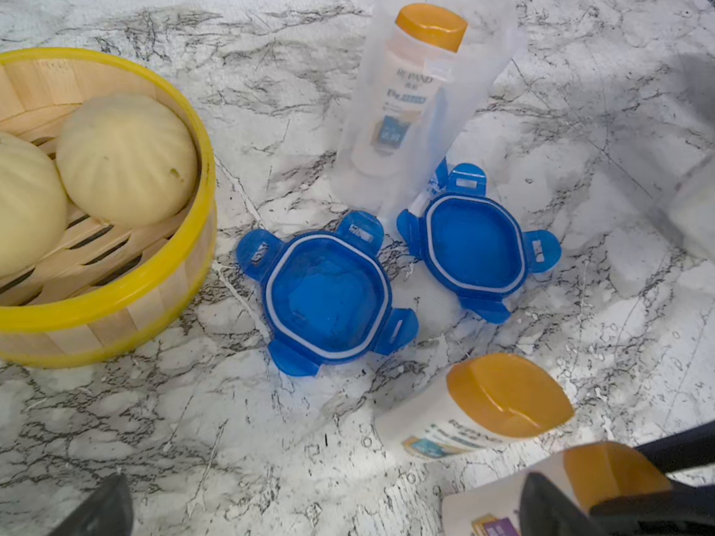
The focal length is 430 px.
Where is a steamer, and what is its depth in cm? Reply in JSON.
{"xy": [31, 316], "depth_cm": 18.6}
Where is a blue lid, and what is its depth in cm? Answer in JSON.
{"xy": [326, 296], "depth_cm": 28.3}
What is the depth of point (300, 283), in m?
0.28
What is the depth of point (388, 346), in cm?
26.8
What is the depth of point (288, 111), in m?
0.35
